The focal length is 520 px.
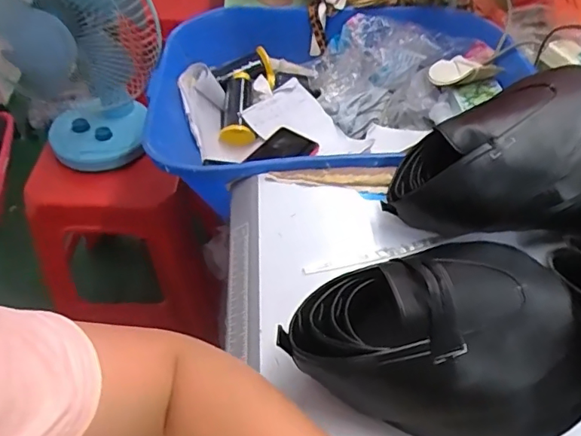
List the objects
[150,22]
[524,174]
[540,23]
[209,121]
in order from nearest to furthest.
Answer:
1. [524,174]
2. [150,22]
3. [209,121]
4. [540,23]

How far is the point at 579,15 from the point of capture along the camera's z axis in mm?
1035

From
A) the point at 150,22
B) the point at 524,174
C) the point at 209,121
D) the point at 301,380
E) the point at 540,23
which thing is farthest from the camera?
the point at 540,23

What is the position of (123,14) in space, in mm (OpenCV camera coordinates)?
(-255, -312, 821)

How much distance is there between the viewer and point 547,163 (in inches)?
20.57

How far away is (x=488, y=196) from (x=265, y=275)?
253 mm

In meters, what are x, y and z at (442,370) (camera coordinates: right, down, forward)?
(0.123, 0.123, 0.408)

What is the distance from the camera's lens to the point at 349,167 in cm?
69.2

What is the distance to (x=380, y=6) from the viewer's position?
1.05 metres

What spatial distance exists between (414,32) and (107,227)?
0.72 m

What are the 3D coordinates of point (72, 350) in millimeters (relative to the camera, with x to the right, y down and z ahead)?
(-125, 77, 300)

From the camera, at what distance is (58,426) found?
27.8cm

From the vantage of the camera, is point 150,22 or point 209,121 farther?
point 209,121

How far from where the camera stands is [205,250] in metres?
1.16

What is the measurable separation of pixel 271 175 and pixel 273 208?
0.198 feet

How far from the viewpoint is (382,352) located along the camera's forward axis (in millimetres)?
407

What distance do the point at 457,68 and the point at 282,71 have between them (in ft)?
1.10

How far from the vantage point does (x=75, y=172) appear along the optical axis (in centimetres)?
104.3

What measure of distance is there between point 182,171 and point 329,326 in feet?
1.11

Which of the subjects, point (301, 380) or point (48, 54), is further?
point (48, 54)

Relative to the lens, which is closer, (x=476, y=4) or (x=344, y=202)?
(x=344, y=202)

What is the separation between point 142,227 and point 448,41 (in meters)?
0.73

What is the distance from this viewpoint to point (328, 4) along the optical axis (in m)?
1.05
